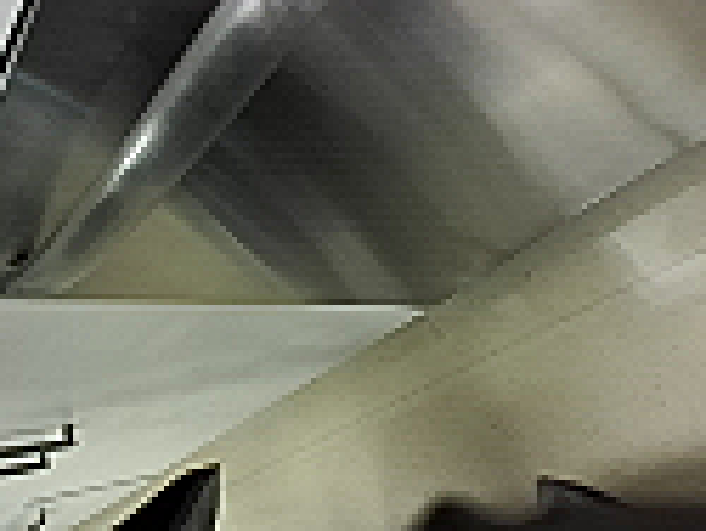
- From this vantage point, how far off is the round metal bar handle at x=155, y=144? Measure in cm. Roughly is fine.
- 23 centimeters.
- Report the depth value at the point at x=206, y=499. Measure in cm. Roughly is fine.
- 15 centimeters.
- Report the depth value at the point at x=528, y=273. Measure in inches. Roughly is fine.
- 35 inches.
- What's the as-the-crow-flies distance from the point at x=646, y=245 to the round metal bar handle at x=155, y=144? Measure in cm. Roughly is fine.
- 76 centimeters.
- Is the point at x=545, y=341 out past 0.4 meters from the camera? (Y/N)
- Y.
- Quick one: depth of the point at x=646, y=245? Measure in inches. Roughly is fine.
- 31 inches.
